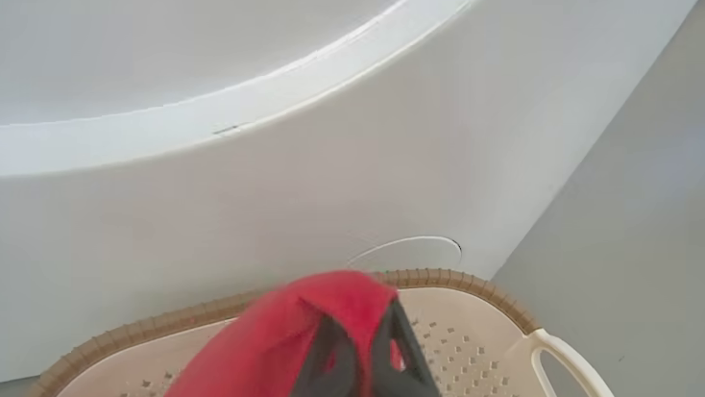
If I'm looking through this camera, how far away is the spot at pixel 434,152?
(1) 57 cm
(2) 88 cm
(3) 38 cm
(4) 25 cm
4
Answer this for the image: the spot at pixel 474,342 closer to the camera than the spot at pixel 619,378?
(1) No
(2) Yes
2
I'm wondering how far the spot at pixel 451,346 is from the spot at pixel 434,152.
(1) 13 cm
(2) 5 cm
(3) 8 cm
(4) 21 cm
1
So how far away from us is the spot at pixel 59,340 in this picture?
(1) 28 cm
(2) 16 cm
1
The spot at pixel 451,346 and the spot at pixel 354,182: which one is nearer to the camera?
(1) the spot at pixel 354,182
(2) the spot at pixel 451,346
1
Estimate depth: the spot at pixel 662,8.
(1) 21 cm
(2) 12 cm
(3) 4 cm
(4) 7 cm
1
